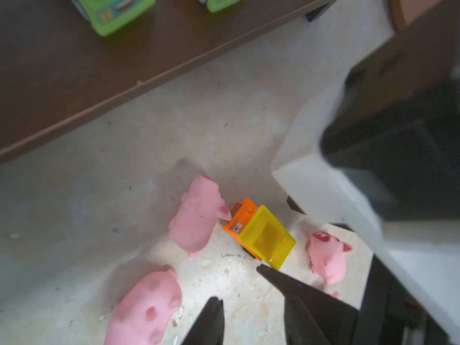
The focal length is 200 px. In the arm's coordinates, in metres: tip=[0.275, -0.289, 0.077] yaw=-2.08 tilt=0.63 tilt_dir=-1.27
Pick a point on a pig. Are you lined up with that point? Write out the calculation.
Pig: pixel (143, 313)
Where the gripper would land if lowered straight down: (209, 254)
Gap right in the image ≈ -0.044 m
Gap up in the image ≈ -0.017 m
Image right, in the arm's axes = (cos(yaw), sin(yaw)) = (cos(-2.08), sin(-2.08)) = (-0.487, -0.873)
Image up, in the arm's axes = (-sin(yaw), cos(yaw)) = (0.873, -0.487)
Move = gap right × image right + gap up × image up = -0.044 × (-0.487, -0.873) + (-0.017) × (0.873, -0.487) = (0.007, 0.047) m
Goal = tip + move = (0.275, -0.289) + (0.007, 0.047) = (0.282, -0.242) m
Length of the move = √(0.007² + 0.047²) = 0.048 m
Lined up (within 0.02 m)? 0.048 ≥ 0.02, so no
